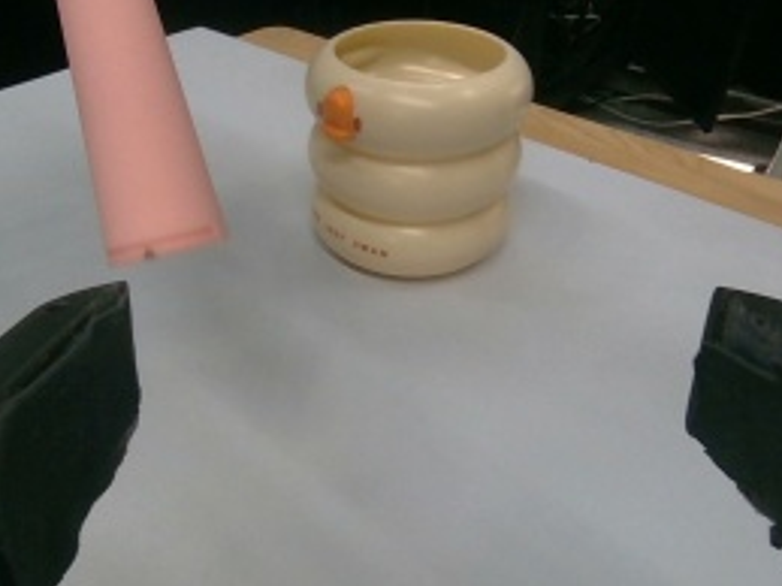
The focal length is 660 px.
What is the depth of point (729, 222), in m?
0.360
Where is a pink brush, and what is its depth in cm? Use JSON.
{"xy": [158, 203], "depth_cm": 14.1}
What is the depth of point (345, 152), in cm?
28.9
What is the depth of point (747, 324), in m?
0.082
